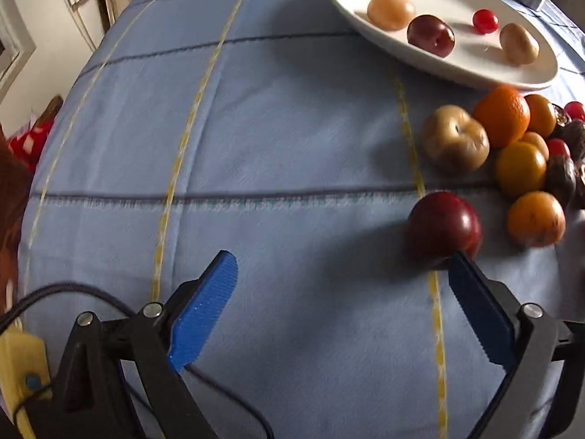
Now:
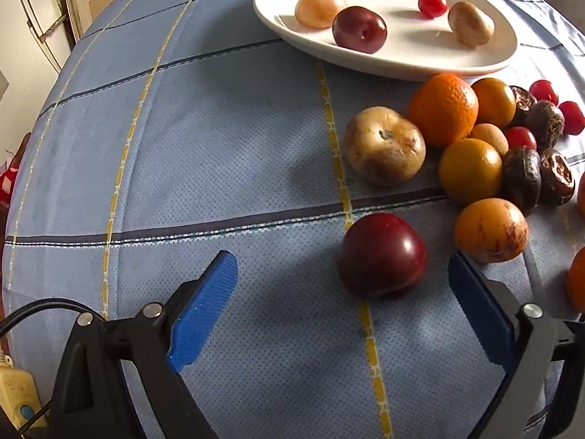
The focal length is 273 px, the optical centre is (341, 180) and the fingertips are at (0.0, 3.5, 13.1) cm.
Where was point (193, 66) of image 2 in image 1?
[263, 46]
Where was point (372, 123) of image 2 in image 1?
[450, 118]
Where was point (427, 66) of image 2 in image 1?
[489, 77]
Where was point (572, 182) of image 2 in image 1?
out of view
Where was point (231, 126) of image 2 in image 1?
[309, 105]
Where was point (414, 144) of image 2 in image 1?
[482, 141]
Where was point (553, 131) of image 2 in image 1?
[584, 147]
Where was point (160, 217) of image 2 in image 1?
[234, 183]
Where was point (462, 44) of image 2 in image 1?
[509, 61]
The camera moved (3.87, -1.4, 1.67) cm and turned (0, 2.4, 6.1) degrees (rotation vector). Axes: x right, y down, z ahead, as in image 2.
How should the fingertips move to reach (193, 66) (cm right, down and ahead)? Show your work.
In image 1: (263, 46)
Lens distortion: too large to triangulate
Depth by eye ≈ 20.1 cm
Right of the camera ≈ -13.1 cm
Down from the camera ≈ -10.1 cm
From the fingertips = (right, down, depth) − fingertips = (-13.1, -10.1, 20.1) − (0.0, 3.5, 13.1) = (-13.1, -13.6, 7.0) cm
If I closed now, would that point be between the fingertips? no
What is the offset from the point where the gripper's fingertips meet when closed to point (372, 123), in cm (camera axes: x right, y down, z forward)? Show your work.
In image 1: (450, 118)
Lens distortion: too large to triangulate
Depth by eye ≈ 13.9 cm
Right of the camera = (x − centre x) × depth / focal length = (372 − 341) × 13.9 / 273 = 1.6 cm
Down from the camera = (y − centre y) × depth / focal length = (123 − 180) × 13.9 / 273 = -2.9 cm
From the fingertips = (right, down, depth) − fingertips = (1.6, -2.9, 13.9) − (0.0, 3.5, 13.1) = (1.6, -6.4, 0.8) cm
If I closed now, would that point be between the fingertips? no
